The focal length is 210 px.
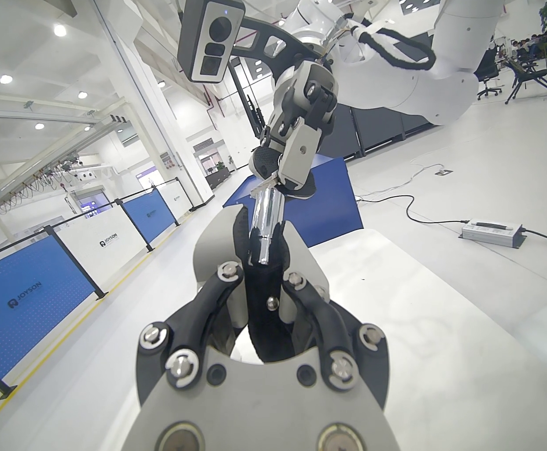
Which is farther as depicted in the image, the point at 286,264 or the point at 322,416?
the point at 286,264

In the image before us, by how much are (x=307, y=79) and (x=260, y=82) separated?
743.9cm

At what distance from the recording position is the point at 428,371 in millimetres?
256

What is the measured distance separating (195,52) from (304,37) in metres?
0.123

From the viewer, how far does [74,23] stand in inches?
138.45

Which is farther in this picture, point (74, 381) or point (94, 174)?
point (94, 174)

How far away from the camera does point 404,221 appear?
1.676m

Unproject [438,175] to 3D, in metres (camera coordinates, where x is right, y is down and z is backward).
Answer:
(1.664, -0.506, -2.122)

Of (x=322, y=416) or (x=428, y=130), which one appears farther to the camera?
(x=428, y=130)

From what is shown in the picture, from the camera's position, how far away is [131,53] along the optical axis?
14.698 ft

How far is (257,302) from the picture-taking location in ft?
0.351

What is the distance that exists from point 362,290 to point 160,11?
7736 millimetres

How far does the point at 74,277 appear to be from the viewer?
2579mm

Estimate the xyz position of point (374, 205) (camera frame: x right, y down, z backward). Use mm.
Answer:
(1003, -197, -2126)

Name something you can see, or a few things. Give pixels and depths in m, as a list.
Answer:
- lock [268,207]: 0.127 m

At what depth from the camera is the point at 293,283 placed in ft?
0.291

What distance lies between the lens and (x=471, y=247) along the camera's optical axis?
116.5 cm

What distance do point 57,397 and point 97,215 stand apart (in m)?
2.824
